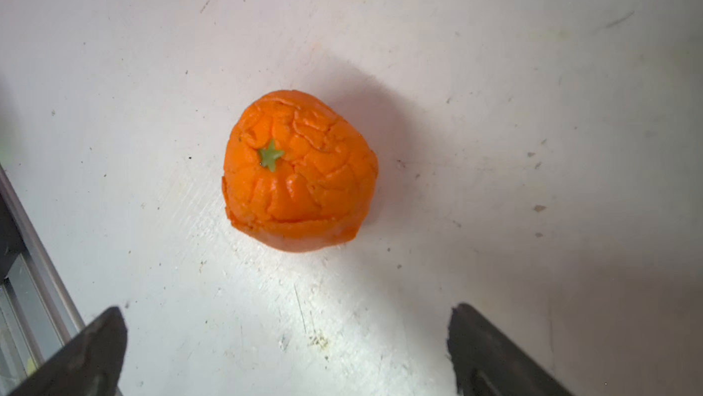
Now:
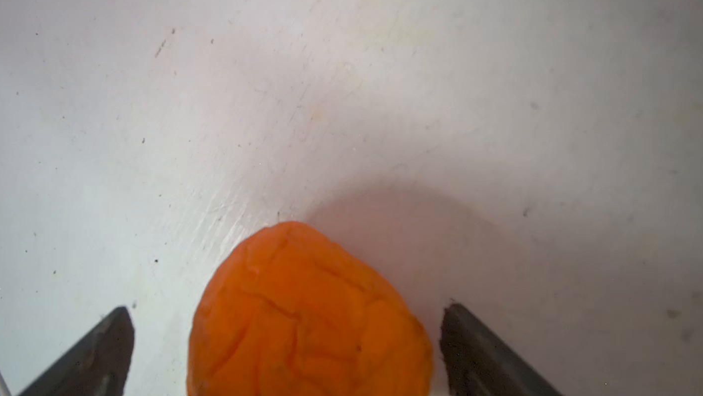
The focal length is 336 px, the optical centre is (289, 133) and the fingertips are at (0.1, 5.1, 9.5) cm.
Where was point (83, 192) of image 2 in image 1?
[134, 113]
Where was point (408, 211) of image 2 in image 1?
[374, 106]
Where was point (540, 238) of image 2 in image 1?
[456, 116]
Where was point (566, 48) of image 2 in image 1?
out of view
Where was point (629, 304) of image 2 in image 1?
[506, 152]
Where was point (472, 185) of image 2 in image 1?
[416, 86]
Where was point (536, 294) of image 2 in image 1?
[451, 151]
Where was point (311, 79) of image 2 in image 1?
[314, 23]
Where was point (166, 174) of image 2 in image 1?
[203, 95]
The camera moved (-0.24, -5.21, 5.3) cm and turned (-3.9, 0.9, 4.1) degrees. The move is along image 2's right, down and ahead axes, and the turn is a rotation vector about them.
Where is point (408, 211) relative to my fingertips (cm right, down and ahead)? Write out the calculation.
Same point in image 1: (374, 106)
Lens distortion: small
Without the rotation = (374, 106) rotated by (3.9, -0.9, -4.1) degrees = (366, 77)
Disparity in y = 77 − 211 = -134 px
Pixels from centre = 77 − 133 = -56 px
Depth = (focal length × move down − pixels from centre × move ahead) ÷ disparity = (336 × (-5.21) − (-56) × 5.3) ÷ (-134) = (-1750.56 − (-296.8)) ÷ (-134) = -1453.76 ÷ (-134) = 10.8 cm
Right of the camera ≈ 3.8 cm
Down from the camera ≈ 2.3 cm
Offset = (right, down, depth) − fingertips = (3.8, 2.3, 10.8) − (0.1, 5.1, 9.5) = (3.7, -2.8, 1.3) cm
Is that point where the fingertips would close? no
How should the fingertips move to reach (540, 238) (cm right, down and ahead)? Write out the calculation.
Same point in image 1: (456, 116)
Lens distortion: small
Without the rotation = (456, 116) rotated by (3.9, -0.9, -4.1) degrees = (448, 81)
Disparity in y = 81 − 238 = -157 px
Pixels from centre = 81 − 133 = -52 px
Depth = (focal length × move down − pixels from centre × move ahead) ÷ disparity = (336 × (-5.21) − (-52) × 5.3) ÷ (-157) = (-1750.56 − (-275.6)) ÷ (-157) = -1474.96 ÷ (-157) = 9.4 cm
Right of the camera ≈ 7.0 cm
Down from the camera ≈ 2.7 cm
Offset = (right, down, depth) − fingertips = (7.0, 2.7, 9.4) − (0.1, 5.1, 9.5) = (6.9, -2.4, -0.1) cm
Is that point where the fingertips would close? no
